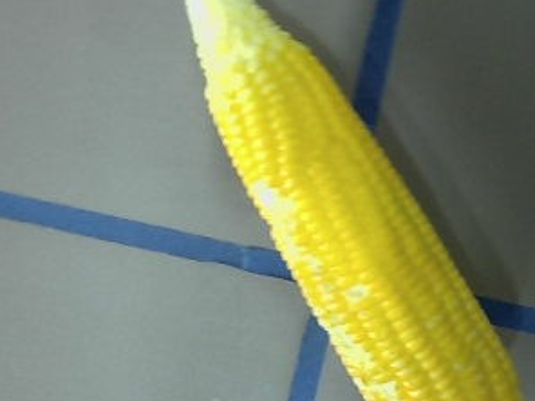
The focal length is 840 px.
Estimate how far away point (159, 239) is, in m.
0.31
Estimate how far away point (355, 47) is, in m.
0.30
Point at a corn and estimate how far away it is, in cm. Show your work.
Pixel: (418, 347)
Edges: (279, 249), (399, 178)
Size in pixels = √((399 − 279)² + (249 − 178)²) = 139 px
Actual size ≈ 4.6 cm
Depth = focal length × actual size ÷ size in pixels = 840 × 4.6 ÷ 139 = 27.8 cm
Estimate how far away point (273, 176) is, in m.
0.27
